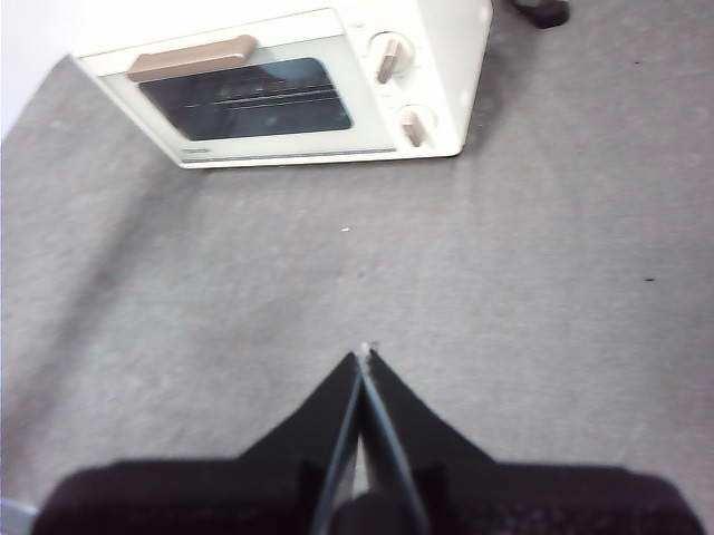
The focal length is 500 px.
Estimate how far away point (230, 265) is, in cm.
55.8
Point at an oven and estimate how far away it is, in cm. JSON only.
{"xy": [434, 112], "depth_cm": 44.5}
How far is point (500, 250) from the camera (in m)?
0.451
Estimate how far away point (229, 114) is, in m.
0.523
